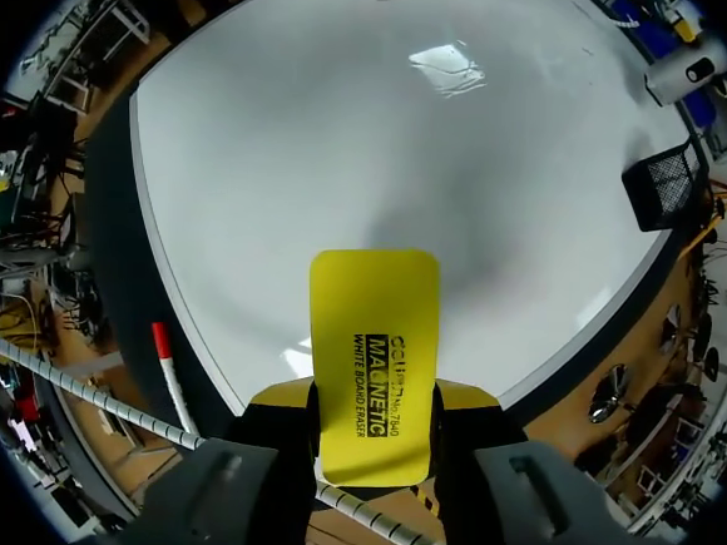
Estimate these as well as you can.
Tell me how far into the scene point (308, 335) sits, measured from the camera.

194 mm

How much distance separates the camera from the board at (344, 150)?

189 mm

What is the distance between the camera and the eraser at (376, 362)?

88 mm

